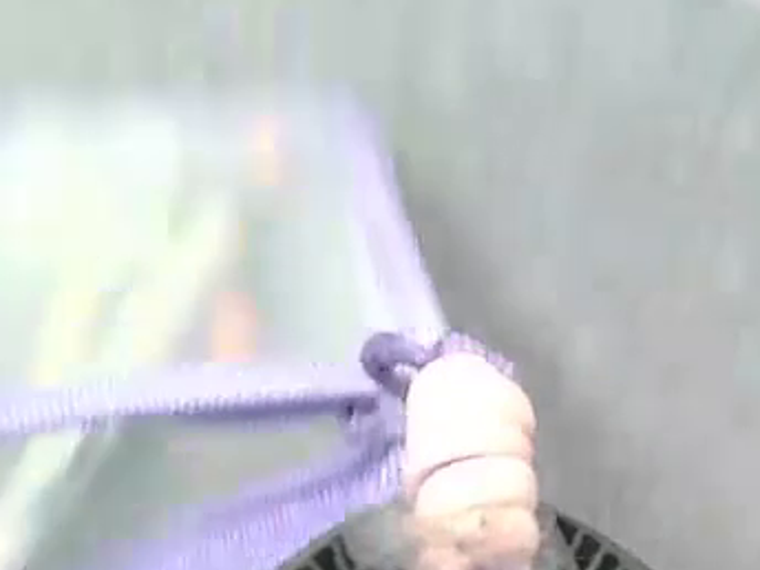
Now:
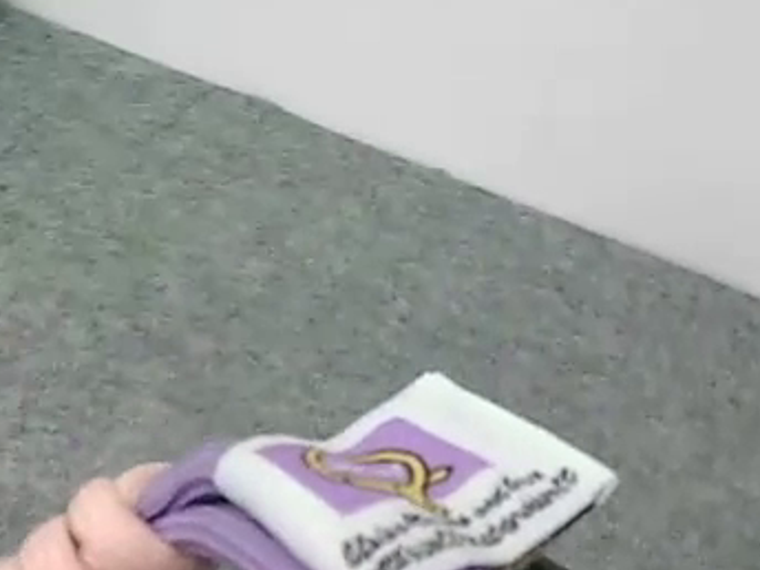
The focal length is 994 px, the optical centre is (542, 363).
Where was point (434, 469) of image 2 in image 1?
moved
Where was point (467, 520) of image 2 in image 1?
moved
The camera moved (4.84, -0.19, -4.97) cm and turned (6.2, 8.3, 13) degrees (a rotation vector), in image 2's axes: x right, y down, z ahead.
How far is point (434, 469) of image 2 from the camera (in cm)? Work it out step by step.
Same point in image 1: it moved, so can't triangulate
Estimated depth ≈ 11.2 cm
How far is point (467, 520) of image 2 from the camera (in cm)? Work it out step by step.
Same point in image 1: it moved, so can't triangulate
Estimated depth ≈ 10.5 cm
